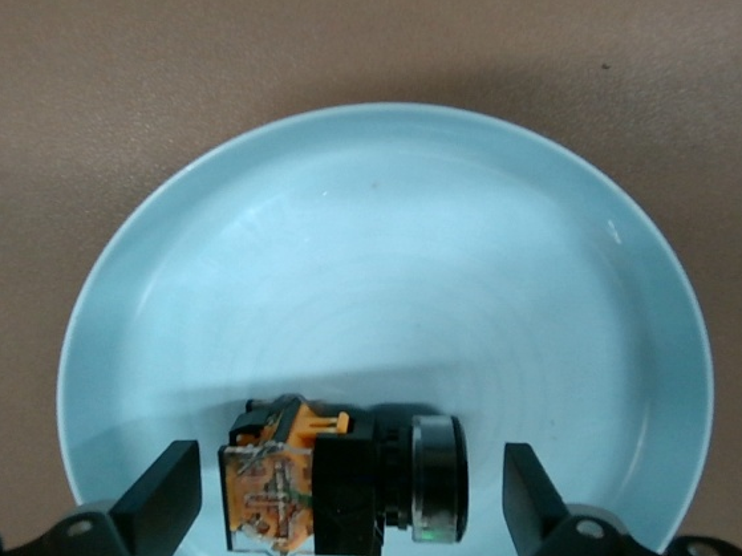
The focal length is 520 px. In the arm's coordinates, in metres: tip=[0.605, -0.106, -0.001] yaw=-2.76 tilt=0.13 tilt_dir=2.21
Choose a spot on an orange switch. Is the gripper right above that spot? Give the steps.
Orange switch: at (340, 490)
Spot straight below the gripper: (351, 470)
Error right in the picture ≈ -0.002 m
Error up in the picture ≈ 0.012 m (measured in the arm's xy plane; from this camera angle, the point appears below the landing spot)
Picture right, in the arm's axes = (cos(yaw), sin(yaw)) = (cos(-2.76), sin(-2.76)) = (-0.928, -0.372)
Picture up, in the arm's axes = (-sin(yaw), cos(yaw)) = (0.372, -0.928)
Move = error right × picture right + error up × picture up = -0.002 × (-0.928, -0.372) + 0.012 × (0.372, -0.928) = (0.006, -0.010) m
Goal = tip + move = (0.605, -0.106) + (0.006, -0.010) = (0.611, -0.116) m
Length of the move = √(0.006² + (-0.010)²) = 0.012 m
Lined up (within 0.02 m)? 0.012 < 0.02, so yes
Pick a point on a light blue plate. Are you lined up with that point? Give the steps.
Light blue plate: at (393, 258)
Spot straight below the gripper: (351, 470)
Error right in the picture ≈ 0.015 m
Error up in the picture ≈ 0.069 m
Picture right, in the arm's axes = (cos(yaw), sin(yaw)) = (cos(-2.76), sin(-2.76)) = (-0.928, -0.372)
Picture up, in the arm's axes = (-sin(yaw), cos(yaw)) = (0.372, -0.928)
Move = error right × picture right + error up × picture up = 0.015 × (-0.928, -0.372) + 0.069 × (0.372, -0.928) = (0.012, -0.070) m
Goal = tip + move = (0.605, -0.106) + (0.012, -0.070) = (0.617, -0.176) m
Length of the move = √(0.012² + (-0.070)²) = 0.071 m
Lined up (within 0.02 m)? 0.071 ≥ 0.02, so no
